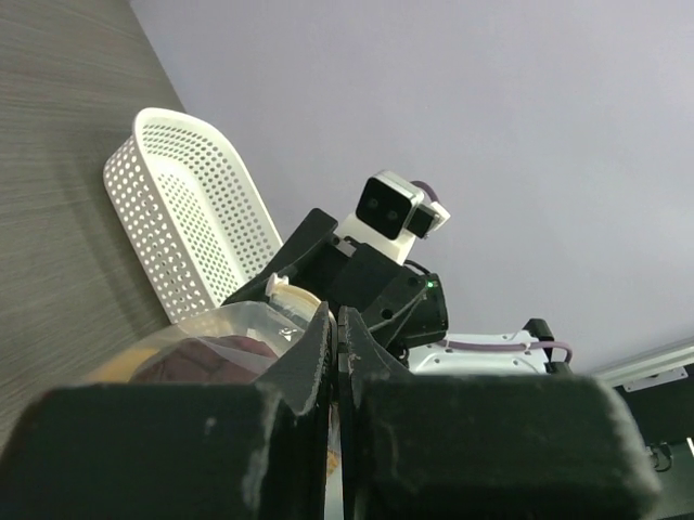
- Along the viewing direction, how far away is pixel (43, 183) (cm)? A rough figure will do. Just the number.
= 42
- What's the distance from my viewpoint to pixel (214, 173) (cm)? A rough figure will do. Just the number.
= 67
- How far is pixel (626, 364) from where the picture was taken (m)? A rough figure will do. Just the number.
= 0.76
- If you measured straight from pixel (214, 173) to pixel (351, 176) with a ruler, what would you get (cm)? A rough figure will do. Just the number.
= 25
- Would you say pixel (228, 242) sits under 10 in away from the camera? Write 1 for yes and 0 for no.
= 0
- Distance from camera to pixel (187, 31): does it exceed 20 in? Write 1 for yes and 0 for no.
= 1
